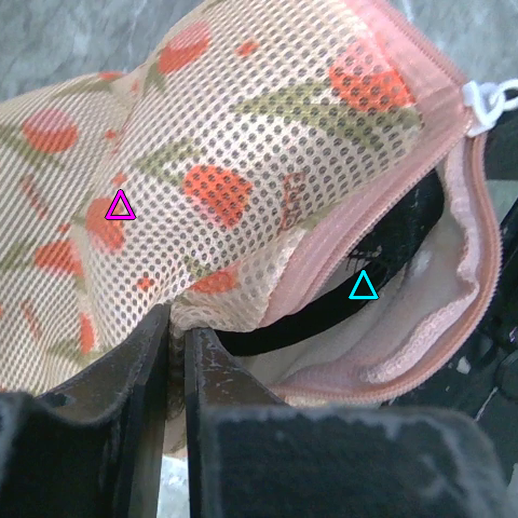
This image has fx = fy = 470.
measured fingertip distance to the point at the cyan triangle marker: 2.3 inches
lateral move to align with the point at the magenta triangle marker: 0.7 inches left
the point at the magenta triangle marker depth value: 5.7 inches
